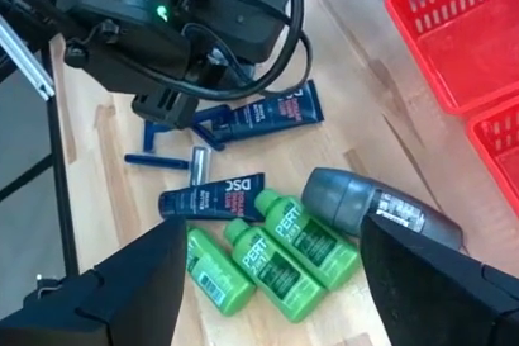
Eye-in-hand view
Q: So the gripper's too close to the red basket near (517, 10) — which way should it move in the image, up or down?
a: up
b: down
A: b
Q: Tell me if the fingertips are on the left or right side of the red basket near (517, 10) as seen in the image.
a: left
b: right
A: a
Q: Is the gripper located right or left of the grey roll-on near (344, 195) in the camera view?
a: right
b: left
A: b
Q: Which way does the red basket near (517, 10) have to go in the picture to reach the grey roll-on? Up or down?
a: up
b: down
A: b
